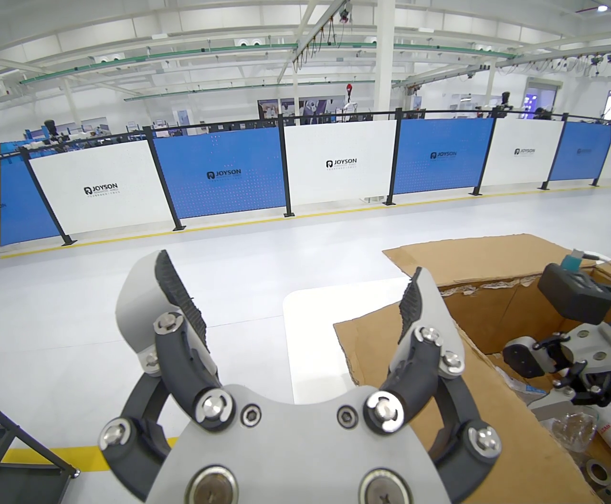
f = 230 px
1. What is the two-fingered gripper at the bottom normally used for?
It's used for grasping and holding objects so they can be picked up and moved.
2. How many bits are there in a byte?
Eight bits.
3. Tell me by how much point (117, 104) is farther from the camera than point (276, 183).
4.69 m
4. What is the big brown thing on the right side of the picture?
An open cardboard box.
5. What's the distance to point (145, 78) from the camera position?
7.22 m
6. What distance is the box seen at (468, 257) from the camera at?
0.36 m
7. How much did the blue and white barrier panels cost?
I can't tell the price of the panels from a photo.
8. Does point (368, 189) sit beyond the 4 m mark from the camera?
no
